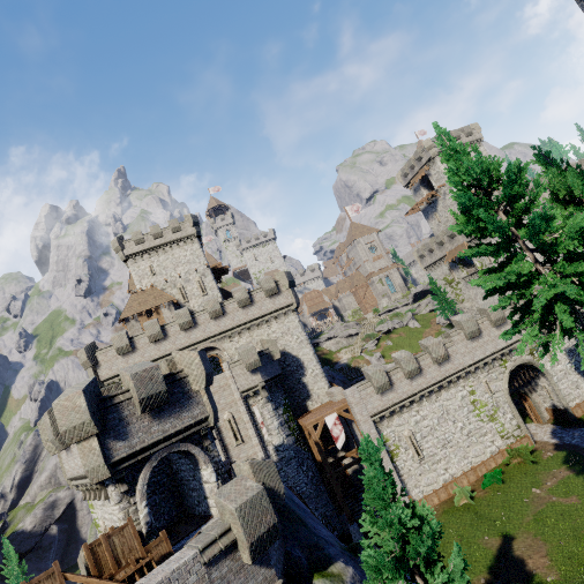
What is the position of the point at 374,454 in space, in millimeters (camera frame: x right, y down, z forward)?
(2459, 4870, 11218)

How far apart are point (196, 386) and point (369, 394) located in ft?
57.8

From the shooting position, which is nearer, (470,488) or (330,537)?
(330,537)

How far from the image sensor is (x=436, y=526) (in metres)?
10.6

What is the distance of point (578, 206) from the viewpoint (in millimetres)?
17761

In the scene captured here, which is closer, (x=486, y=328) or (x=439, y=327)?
(x=486, y=328)

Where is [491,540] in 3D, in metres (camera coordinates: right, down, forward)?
(12.28, 15.39, 23.38)

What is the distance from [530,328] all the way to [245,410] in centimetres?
2252

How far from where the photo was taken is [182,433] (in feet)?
55.4

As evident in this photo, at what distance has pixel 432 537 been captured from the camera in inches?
416

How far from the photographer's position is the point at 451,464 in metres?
31.2

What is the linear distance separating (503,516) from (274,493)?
18.9m

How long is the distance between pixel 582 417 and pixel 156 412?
3704 centimetres

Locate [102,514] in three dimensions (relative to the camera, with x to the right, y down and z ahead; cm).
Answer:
(-843, 984, 1621)

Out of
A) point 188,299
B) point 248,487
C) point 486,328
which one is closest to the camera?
point 248,487

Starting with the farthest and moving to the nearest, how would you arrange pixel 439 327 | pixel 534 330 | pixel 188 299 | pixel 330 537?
pixel 439 327, pixel 188 299, pixel 330 537, pixel 534 330

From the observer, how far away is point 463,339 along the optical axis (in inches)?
1327

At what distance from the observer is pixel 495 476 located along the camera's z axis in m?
29.2

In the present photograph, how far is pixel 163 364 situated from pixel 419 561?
1477 centimetres

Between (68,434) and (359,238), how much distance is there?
71990mm

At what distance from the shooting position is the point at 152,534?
14652 mm

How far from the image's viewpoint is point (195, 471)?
58.5 feet

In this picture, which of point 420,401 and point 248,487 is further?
point 420,401
